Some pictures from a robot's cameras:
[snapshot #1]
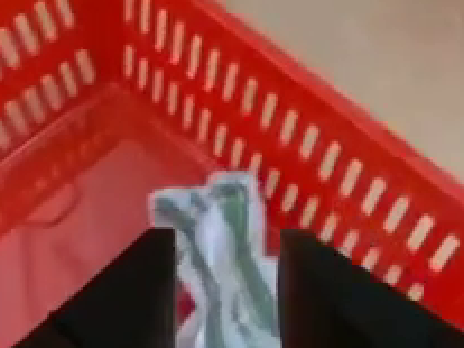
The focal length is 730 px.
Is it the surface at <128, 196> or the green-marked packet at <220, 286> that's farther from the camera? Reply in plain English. From the camera's viewpoint, the farther of the surface at <128, 196> and the green-marked packet at <220, 286> is the surface at <128, 196>.
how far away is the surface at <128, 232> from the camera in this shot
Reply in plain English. The surface at <128, 232> sits 0.220 meters from the camera.
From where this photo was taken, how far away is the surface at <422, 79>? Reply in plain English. The surface at <422, 79> sits 0.256 meters from the camera.
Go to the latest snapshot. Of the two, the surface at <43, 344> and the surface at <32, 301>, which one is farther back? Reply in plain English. For the surface at <43, 344> versus the surface at <32, 301>, the deeper object is the surface at <32, 301>.
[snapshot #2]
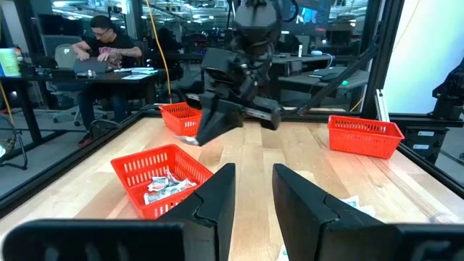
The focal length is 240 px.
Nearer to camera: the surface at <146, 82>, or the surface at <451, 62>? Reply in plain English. Of the surface at <146, 82> and the surface at <451, 62>, the camera is closer to the surface at <451, 62>.
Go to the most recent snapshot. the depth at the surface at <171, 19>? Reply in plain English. The z-distance from the camera to the surface at <171, 19> is 3.240 meters.
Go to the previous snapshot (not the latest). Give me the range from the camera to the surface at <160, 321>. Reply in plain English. The distance from the camera to the surface at <160, 321> comes out to 0.077 meters.
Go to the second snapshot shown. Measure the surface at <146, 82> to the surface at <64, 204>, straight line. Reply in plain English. From the surface at <146, 82> to the surface at <64, 204> it is 1.749 meters.
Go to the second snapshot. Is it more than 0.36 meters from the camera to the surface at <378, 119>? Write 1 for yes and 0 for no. 1
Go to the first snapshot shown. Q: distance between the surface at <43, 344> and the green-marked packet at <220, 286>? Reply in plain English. Going straight from the surface at <43, 344> to the green-marked packet at <220, 286> covers 0.123 meters.
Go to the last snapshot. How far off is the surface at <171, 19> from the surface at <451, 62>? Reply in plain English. As the crow flies, the surface at <451, 62> to the surface at <171, 19> is 3.256 meters.
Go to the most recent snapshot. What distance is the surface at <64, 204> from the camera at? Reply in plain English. The scene depth at the surface at <64, 204> is 0.366 meters.
